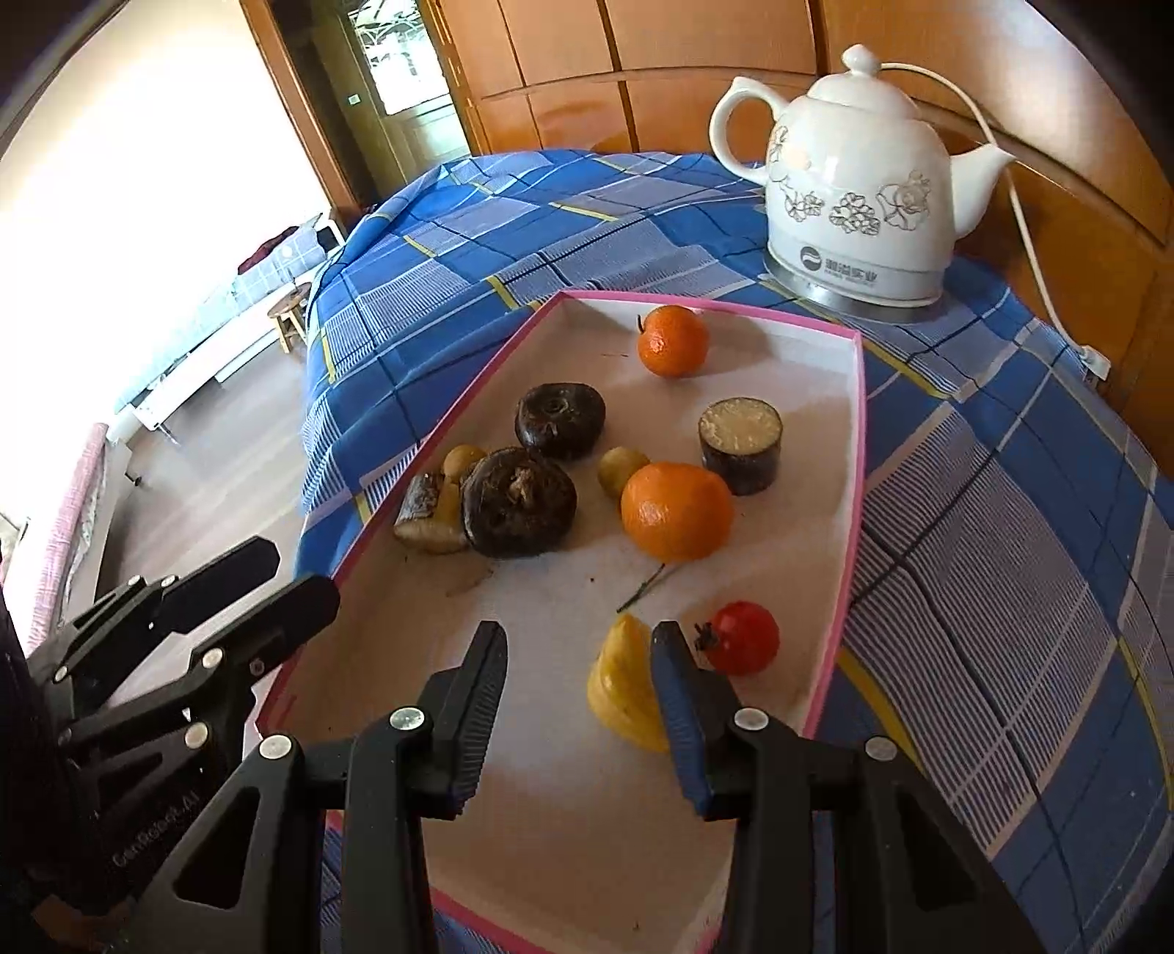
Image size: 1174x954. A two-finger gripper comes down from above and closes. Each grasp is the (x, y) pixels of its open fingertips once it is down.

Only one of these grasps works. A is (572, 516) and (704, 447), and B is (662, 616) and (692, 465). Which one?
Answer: B

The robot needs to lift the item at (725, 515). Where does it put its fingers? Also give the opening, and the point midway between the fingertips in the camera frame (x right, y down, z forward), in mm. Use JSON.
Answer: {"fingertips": [[586, 498], [776, 569]], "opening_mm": 83, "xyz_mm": [38, 7, 173]}

